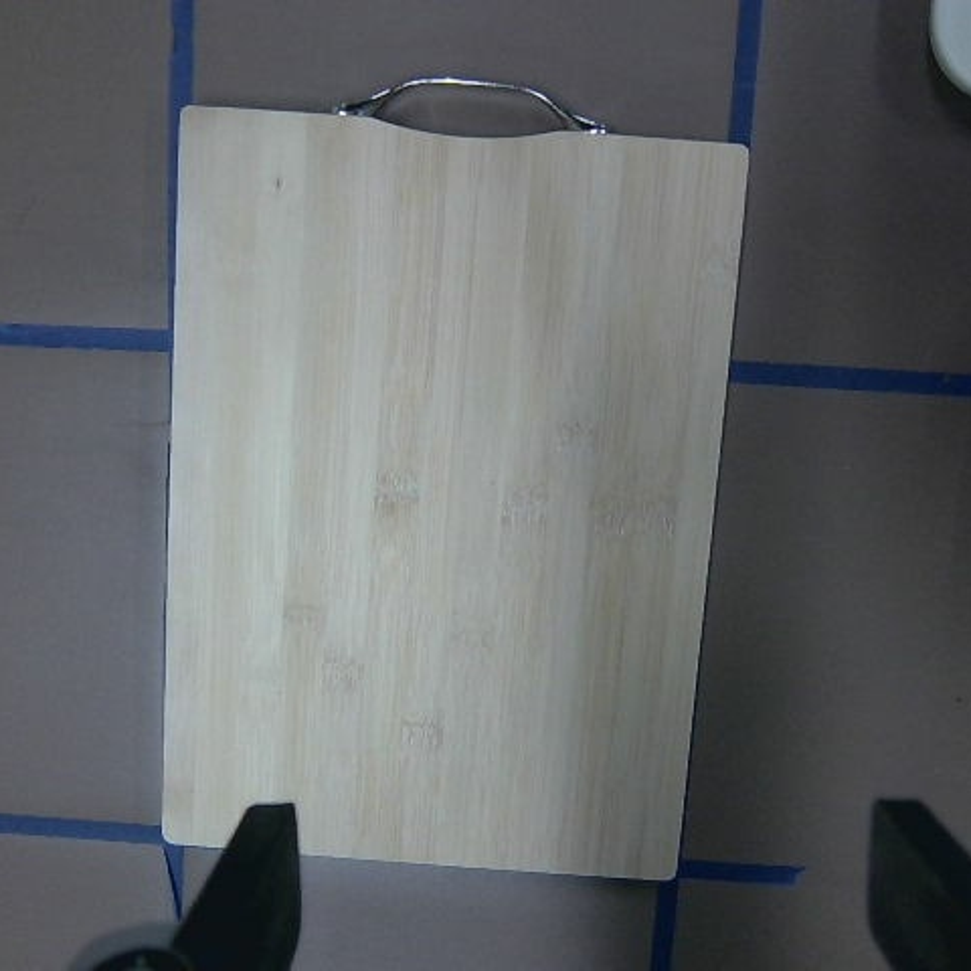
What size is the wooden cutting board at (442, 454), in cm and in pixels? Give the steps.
Real size ~ 32.7 cm
Endpoints: (414, 860), (464, 137)
Apparent size = sqrt((464 - 414)**2 + (860 - 137)**2) = 725 px
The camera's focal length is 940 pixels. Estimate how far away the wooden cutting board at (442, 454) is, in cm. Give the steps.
Depth = focal length * real size / apparent size = 940 * 32.7 / 725 = 42.4 cm
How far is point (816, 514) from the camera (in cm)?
42.6
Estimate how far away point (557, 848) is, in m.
0.440
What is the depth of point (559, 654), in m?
0.428
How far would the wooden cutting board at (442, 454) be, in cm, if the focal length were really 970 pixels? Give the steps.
Depth = focal length * real size / apparent size = 970 * 32.7 / 725 = 43.8 cm
